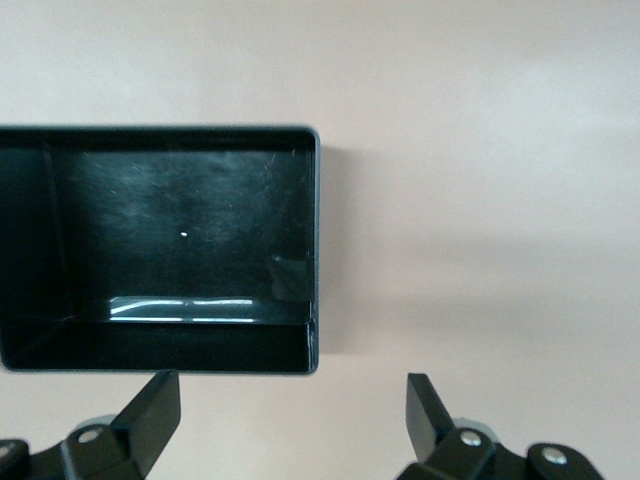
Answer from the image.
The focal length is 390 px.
Query: The spot at pixel (30, 106) closer than the spot at pixel (231, 449)? Return JSON.
Result: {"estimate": true}
Query: The spot at pixel (180, 19) closer than the spot at pixel (483, 380)? Return JSON.
Result: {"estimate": true}
Query: The spot at pixel (532, 419) closer than the spot at pixel (19, 304)? Return JSON.
Result: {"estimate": false}
Query: Let me know the depth of the spot at pixel (430, 29). I need it in centimeters. Return JSON.
Result: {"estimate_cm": 40.4}
Query: Distance of the spot at pixel (532, 419) relative to the spot at pixel (483, 380) (centimeters)? Return JSON.
Result: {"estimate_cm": 9.0}
Query: How far apart, point to point, are the spot at pixel (180, 19) and the spot at pixel (19, 304) (centimeters)? Return JSON.
Result: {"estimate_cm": 33.5}
